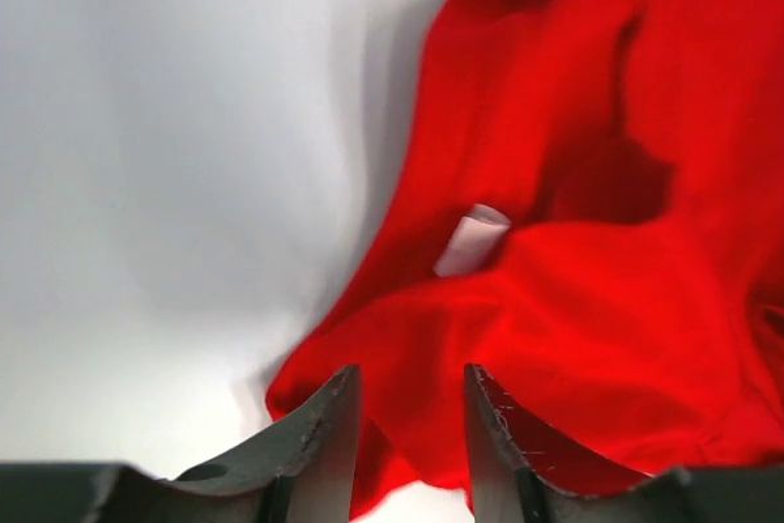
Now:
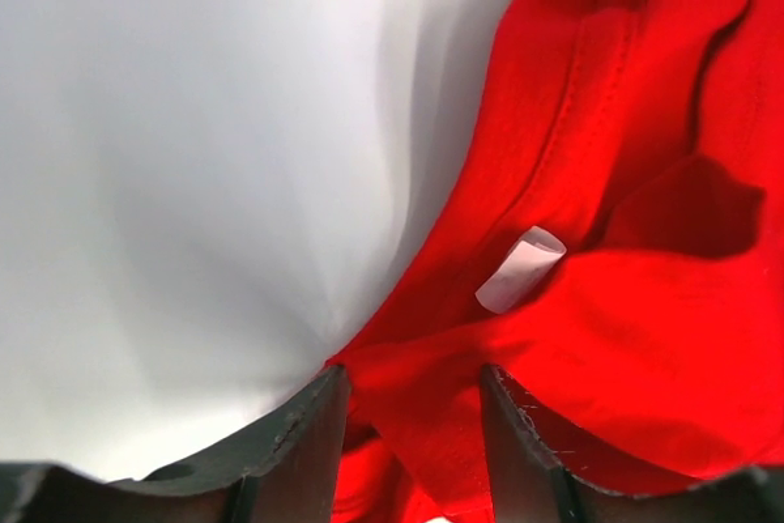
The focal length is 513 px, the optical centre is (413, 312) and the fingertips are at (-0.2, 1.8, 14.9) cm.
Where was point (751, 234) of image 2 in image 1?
[666, 200]
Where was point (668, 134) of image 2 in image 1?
[587, 118]
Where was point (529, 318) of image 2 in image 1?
[487, 286]
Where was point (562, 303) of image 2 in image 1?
[514, 274]
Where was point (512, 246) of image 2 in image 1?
[460, 222]
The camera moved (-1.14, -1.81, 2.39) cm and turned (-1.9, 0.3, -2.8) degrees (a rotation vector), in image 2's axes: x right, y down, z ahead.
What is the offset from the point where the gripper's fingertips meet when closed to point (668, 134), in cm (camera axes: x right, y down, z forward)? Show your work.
In image 1: (587, 118)
Lens distortion: small
With the camera's turn undone = (587, 118) rotated by (1.9, -0.3, 2.8) degrees = (596, 108)
Disparity in x = 596 - 668 = -72 px
Pixels from centre = 596 - 413 = 183 px
Depth = (focal length * move right - pixels from centre * move ahead) / disparity = (513 * (-1.14) - 183 * 2.39) / (-72) = (-584.82 - 437.37) / (-72) = -1022.19 / (-72) = 14.2 cm
Right of the camera = (x - centre x) * depth / focal length = (668 - 413) * 14.2 / 513 = 7.1 cm
Down from the camera = (y - centre y) * depth / focal length = (134 - 312) * 14.2 / 513 = -4.9 cm
From the fingertips = (right, down, depth) - fingertips = (7.1, -4.9, 14.2) - (-0.2, 1.8, 14.9) = (7.3, -6.7, -0.7) cm
Is that point where the fingertips would close? no
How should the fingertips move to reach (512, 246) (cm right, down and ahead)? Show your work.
In image 1: (460, 222)
Lens distortion: small
With the camera's turn undone = (460, 222) rotated by (1.9, -0.3, 2.8) degrees = (462, 207)
Disparity in x = 462 - 512 = -50 px
Pixels from centre = 462 - 413 = 49 px
Depth = (focal length * move right - pixels from centre * move ahead) / disparity = (513 * (-1.14) - 49 * 2.39) / (-50) = (-584.82 - 117.11) / (-50) = -701.93 / (-50) = 14.0 cm
Right of the camera = (x - centre x) * depth / focal length = (512 - 413) * 14.0 / 513 = 2.7 cm
Down from the camera = (y - centre y) * depth / focal length = (246 - 312) * 14.0 / 513 = -1.8 cm
From the fingertips = (right, down, depth) - fingertips = (2.7, -1.8, 14.0) - (-0.2, 1.8, 14.9) = (2.9, -3.6, -0.9) cm
Is that point where the fingertips would close? no
